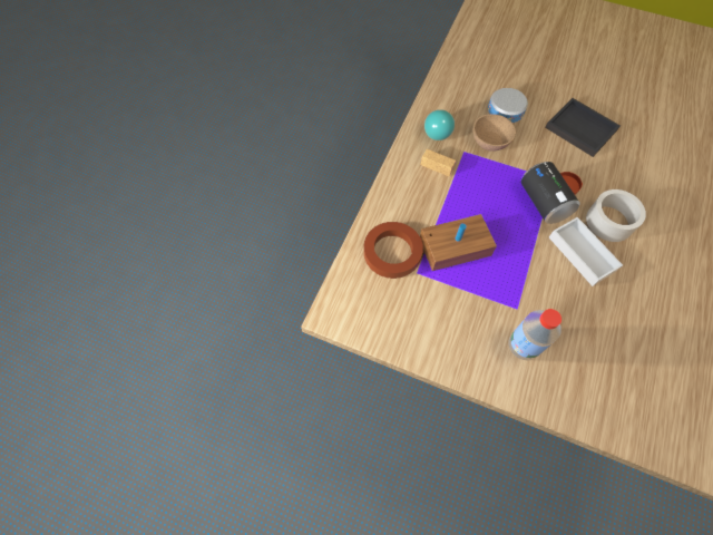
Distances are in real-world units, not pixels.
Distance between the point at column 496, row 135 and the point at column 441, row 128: 5.8 inches
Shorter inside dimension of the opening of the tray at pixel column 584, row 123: 3.7 inches
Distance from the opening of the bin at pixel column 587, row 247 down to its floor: 0.9 inches
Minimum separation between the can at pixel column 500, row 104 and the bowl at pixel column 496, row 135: 0.6 inches
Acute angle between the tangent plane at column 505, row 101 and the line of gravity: 90°
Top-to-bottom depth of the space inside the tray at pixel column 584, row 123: 0.4 inches
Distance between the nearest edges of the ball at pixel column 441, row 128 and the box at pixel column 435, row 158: 1.5 inches
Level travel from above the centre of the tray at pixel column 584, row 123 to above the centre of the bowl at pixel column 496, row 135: 8.6 inches
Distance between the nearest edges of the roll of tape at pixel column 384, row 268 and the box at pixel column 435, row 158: 6.7 inches
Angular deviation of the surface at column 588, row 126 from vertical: 90°
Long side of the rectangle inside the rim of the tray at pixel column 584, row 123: 4.5 inches
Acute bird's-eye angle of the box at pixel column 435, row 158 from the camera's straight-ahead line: 63°
